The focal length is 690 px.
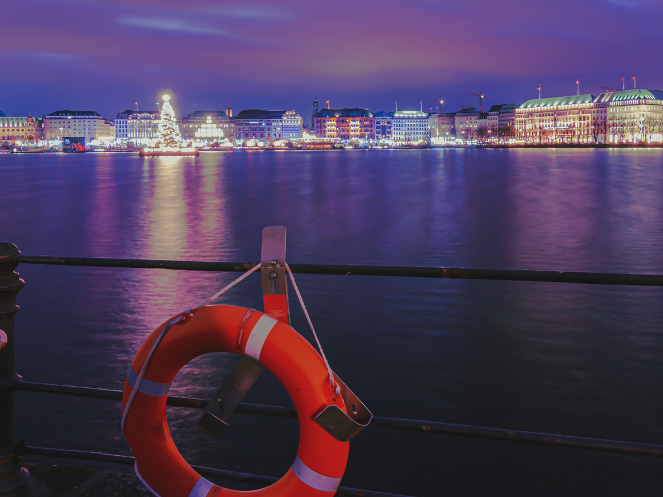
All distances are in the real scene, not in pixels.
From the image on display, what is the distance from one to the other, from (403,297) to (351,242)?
9.24m

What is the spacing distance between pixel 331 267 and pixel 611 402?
6539 millimetres

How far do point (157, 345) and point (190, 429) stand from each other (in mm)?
5214

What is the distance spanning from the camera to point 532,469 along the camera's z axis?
6.31 m

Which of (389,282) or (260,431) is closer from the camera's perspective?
(260,431)

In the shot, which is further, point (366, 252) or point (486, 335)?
point (366, 252)

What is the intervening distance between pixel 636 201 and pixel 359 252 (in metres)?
21.7

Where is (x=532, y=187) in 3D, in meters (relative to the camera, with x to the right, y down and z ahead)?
(13.29, -4.00, 45.19)

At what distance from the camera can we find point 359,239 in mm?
23047

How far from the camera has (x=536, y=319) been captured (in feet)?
37.4

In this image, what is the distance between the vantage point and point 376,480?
6.23 metres

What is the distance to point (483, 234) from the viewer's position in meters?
24.0

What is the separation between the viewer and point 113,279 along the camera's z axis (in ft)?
50.1

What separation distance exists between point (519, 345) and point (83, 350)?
6.36m

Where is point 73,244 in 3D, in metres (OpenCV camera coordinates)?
(-8.42, -0.11, 22.64)

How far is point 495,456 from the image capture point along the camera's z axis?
260 inches

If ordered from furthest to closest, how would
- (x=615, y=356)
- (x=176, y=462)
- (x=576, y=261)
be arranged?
(x=576, y=261) → (x=615, y=356) → (x=176, y=462)

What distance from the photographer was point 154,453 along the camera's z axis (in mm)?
2204

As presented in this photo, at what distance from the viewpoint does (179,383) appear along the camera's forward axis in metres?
8.09

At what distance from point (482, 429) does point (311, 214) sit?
29.0 meters

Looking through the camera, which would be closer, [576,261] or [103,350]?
[103,350]

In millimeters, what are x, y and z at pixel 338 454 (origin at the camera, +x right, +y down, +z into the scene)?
(22, 602, 1993)

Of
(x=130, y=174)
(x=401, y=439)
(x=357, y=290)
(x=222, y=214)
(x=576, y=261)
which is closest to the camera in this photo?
(x=401, y=439)
